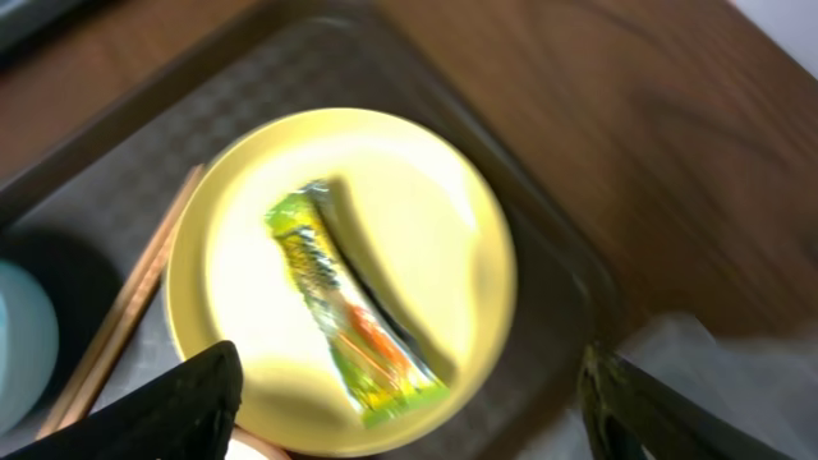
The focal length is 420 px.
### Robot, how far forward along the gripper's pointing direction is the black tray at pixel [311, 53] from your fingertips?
Close to 21cm.

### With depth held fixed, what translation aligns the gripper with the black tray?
Approximately 6cm left and 6cm up.

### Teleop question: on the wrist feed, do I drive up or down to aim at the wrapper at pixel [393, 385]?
Shift down.

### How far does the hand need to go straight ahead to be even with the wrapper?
The wrapper: 10cm.

